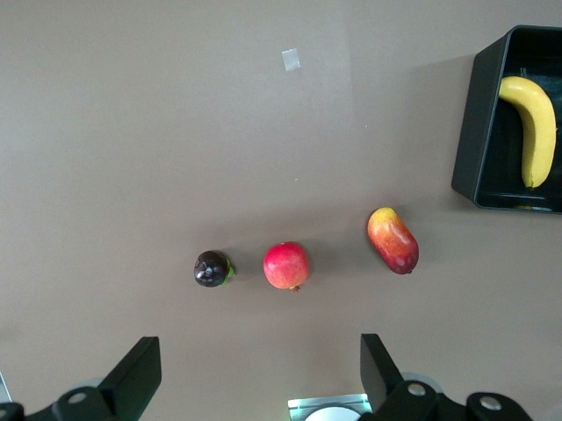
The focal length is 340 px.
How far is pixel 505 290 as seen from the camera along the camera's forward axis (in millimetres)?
620

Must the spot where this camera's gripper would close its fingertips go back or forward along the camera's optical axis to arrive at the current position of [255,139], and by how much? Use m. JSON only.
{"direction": "forward", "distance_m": 0.406}

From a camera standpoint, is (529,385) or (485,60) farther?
(529,385)

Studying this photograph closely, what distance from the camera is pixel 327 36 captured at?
1.733ft

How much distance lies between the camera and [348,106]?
553 millimetres

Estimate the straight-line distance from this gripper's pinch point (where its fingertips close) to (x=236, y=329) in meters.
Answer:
0.53

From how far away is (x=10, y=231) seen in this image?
0.62 metres

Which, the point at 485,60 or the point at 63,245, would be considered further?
the point at 63,245

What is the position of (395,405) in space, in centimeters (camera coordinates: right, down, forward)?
(3.2, 5.5, 9.7)

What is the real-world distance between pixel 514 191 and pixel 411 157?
189 mm

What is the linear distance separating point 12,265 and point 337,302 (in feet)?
2.03

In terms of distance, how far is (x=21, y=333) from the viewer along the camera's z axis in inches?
26.66

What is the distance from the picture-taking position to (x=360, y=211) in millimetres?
594

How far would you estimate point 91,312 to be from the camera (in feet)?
2.17

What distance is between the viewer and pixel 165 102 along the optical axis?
55.9 centimetres

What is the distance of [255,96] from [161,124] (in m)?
0.17

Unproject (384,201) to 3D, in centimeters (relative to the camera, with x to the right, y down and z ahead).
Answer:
(17.4, -2.3, 58.9)

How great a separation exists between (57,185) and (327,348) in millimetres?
582

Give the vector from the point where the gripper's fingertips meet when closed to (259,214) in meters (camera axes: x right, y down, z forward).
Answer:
(-0.032, -0.062, 0.437)

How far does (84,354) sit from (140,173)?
0.40 meters

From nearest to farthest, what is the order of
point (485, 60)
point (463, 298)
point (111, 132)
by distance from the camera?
point (485, 60) → point (111, 132) → point (463, 298)

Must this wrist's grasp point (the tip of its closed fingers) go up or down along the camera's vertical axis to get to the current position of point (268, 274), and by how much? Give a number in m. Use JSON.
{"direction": "down", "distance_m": 0.039}

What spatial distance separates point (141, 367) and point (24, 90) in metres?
0.63

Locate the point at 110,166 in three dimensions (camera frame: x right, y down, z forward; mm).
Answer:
(-302, -84, 589)

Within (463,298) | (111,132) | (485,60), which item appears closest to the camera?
(485,60)

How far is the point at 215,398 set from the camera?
0.70m
